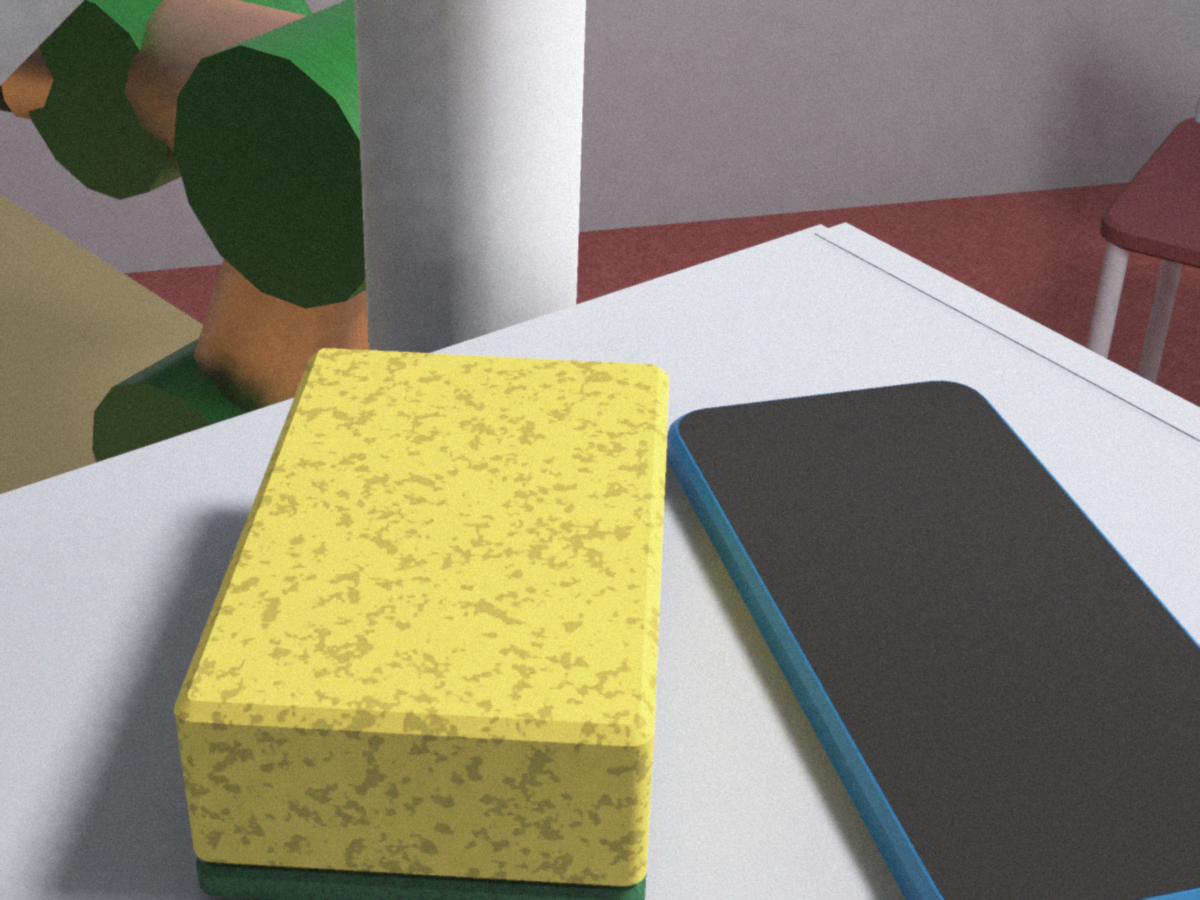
Could you estimate how far the sponge located at (437, 638) is from the camera (centimeters)?
Answer: 24.8 centimetres.
I'd like the distance from the camera to the surface at (23, 422). Measure in centimeters.
Answer: 95.0 centimetres.
From this vantage point, how far off is the surface at (122, 494) (centimeters)?
Answer: 33.9 centimetres.
does the surface at (491, 30) sit further than 30 centimetres away from the lens
True or false?
Answer: True.
What distance separates the surface at (161, 342) from the camera (centimeters)?
Answer: 102.7 centimetres.
